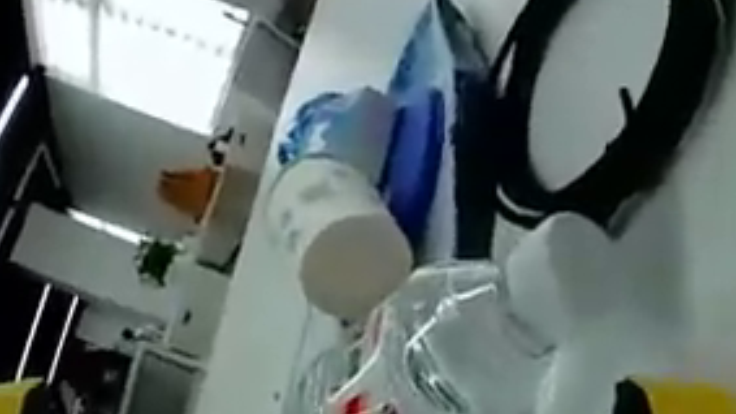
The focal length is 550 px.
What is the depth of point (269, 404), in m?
0.499
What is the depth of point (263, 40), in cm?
322.2
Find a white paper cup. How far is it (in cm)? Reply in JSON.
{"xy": [331, 220], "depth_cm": 25.5}
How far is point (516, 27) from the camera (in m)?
0.260
